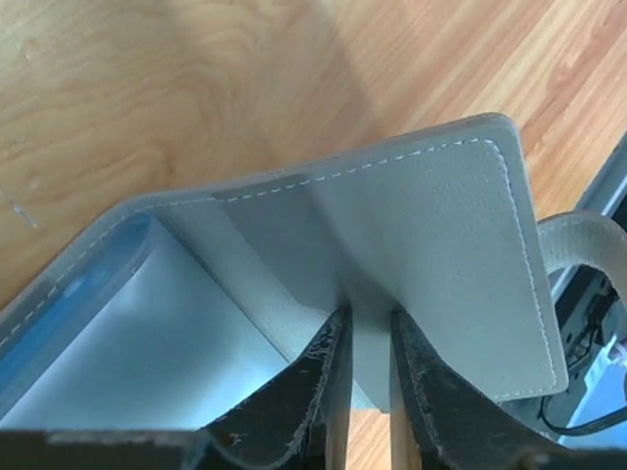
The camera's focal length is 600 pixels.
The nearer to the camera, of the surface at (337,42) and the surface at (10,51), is the surface at (10,51).
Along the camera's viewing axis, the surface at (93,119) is 12.3cm out.
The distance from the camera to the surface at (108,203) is 13.0cm.
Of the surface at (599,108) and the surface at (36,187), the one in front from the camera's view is the surface at (36,187).
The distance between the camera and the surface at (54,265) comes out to 12.5cm.
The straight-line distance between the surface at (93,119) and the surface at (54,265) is 3.0cm.
